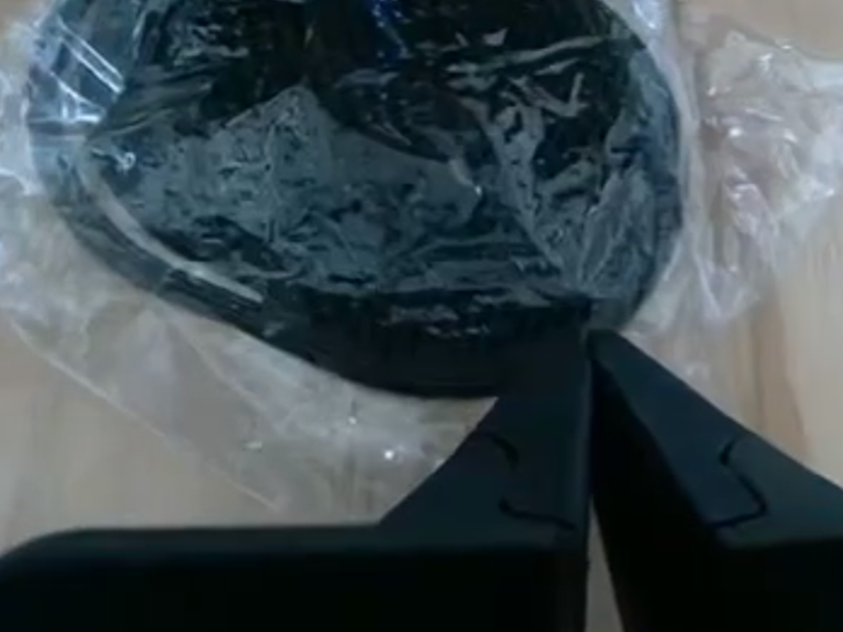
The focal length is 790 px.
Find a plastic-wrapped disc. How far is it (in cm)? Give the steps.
Location: (357, 151)
Edges: (59, 7), (662, 265)
Size in pixels = √((662 - 59)² + (265 - 7)²) = 656 px
Real size ≈ 9.1 cm
Depth = focal length × real size / size in pixels = 790 × 9.1 / 656 = 11.0 cm
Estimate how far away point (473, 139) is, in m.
0.111
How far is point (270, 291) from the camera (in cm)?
9.9
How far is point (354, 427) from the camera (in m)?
0.095
